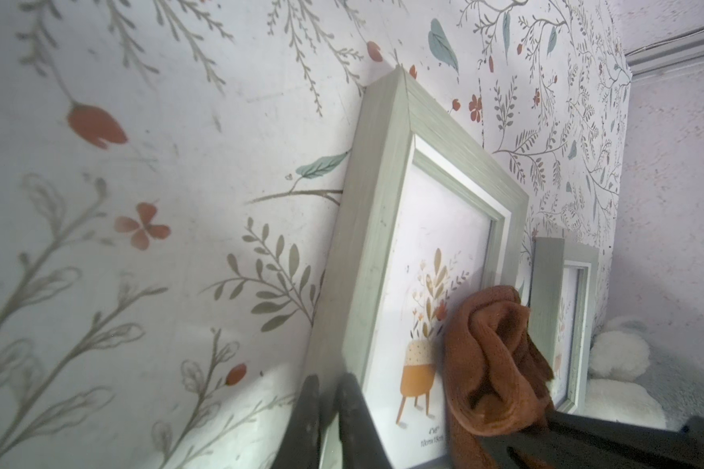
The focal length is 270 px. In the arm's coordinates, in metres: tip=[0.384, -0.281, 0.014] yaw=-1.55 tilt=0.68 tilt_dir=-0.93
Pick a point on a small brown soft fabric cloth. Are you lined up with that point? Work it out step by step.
Small brown soft fabric cloth: at (496, 373)
Where the gripper would land, going straight down: (325, 377)
Offset right in the image ≈ 0.090 m
Offset up in the image ≈ -0.019 m
Image right, in the arm's axes = (cos(yaw), sin(yaw)) = (cos(-1.55), sin(-1.55)) = (0.021, -1.000)
Image up, in the arm's axes = (-sin(yaw), cos(yaw)) = (1.000, 0.021)
Move = offset right * image right + offset up * image up = 0.090 * (0.021, -1.000) + (-0.019) * (1.000, 0.021) = (-0.017, -0.090) m
New position = tip + move = (0.384, -0.281) + (-0.017, -0.090) = (0.367, -0.371) m
Length of the move = sqrt((-0.017)^2 + (-0.090)^2) = 0.092 m
Lined up (within 0.02 m)? 0.092 >= 0.02, so no
